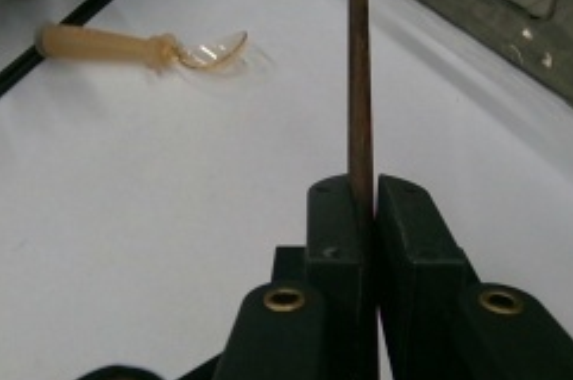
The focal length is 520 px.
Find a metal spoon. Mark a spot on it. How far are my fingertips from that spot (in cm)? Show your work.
Where the fingertips would meet: pixel (352, 208), depth ~ 11.2 cm
Metal spoon: pixel (72, 41), depth ~ 28.6 cm
Ahead = object depth - fingertip depth = 28.6 - 11.2 = 17.4 cm
Right of the fingertips ~ -14.1 cm
Down from the fingertips ~ -8.2 cm
Distance = sqrt(ahead**2 + right**2 + down**2) = sqrt(17.4**2 + (-14.1)**2 + (-8.2)**2) = 23.8 cm
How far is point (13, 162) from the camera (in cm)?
25.8
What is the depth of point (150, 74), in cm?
28.3
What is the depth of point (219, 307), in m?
0.197
